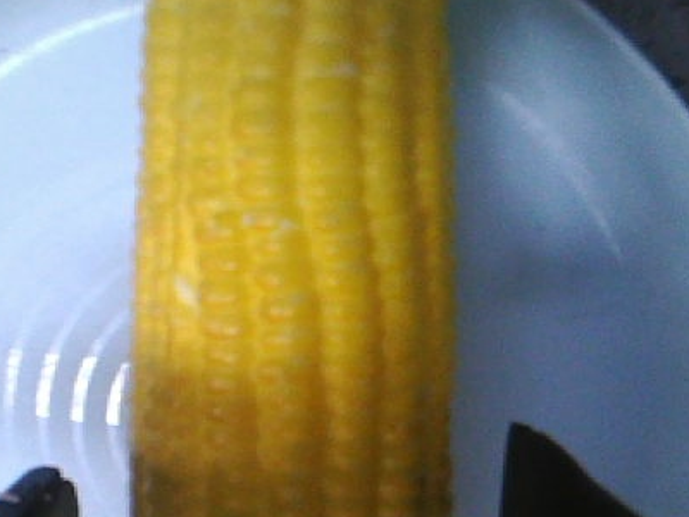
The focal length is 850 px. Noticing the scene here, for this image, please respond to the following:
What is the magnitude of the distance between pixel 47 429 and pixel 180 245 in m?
0.073

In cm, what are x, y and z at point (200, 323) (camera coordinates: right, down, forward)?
(-1.8, 0.8, 10.4)

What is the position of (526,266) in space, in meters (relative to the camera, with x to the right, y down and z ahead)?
(0.031, 0.001, 0.147)

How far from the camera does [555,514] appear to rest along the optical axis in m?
0.099

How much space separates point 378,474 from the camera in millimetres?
106

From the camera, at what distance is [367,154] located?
103 millimetres

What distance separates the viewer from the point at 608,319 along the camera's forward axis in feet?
0.482

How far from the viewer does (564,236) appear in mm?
145

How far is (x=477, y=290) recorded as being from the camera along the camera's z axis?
0.149 metres

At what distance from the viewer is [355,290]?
4.06 inches

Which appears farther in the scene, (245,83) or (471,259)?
(471,259)

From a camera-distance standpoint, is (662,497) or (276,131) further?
(662,497)

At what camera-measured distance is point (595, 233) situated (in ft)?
0.469

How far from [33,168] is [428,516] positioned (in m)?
0.093

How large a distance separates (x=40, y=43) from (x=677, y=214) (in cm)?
10.7

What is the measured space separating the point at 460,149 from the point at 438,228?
3.8 cm

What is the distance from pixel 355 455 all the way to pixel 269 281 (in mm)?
24

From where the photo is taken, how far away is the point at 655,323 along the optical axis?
14.4cm

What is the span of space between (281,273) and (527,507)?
43 millimetres

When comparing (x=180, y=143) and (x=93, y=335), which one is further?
(x=93, y=335)

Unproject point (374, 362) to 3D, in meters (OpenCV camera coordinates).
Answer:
(0.004, 0.013, 0.105)
